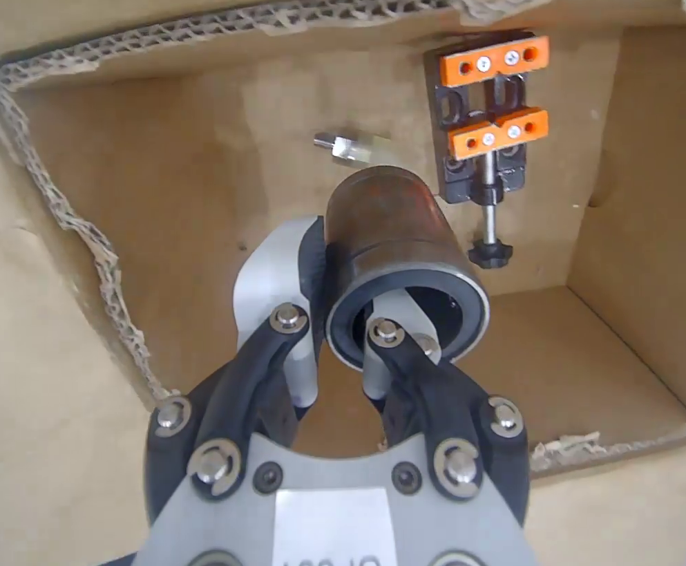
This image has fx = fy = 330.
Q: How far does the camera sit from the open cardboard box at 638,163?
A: Around 210 millimetres
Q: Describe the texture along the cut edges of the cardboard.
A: The cut edges are rough and show the wavy corrugated layer inside.
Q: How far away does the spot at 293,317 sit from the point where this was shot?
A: Around 93 millimetres
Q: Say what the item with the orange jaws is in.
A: It is in the cardboard box.
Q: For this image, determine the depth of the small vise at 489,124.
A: Around 187 millimetres
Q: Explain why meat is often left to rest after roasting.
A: Resting lets the juices settle back through the meat, so less runs out when it is carved.
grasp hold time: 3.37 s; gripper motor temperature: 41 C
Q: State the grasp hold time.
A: 3.37 s
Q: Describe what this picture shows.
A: A robot gripper holds a hollow metal cylinder by its wall over an open cardboard box that also contains a small vise with orange jaws and a small metal and pale translucent piece.
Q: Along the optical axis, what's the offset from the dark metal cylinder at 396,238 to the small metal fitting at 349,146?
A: Around 103 millimetres
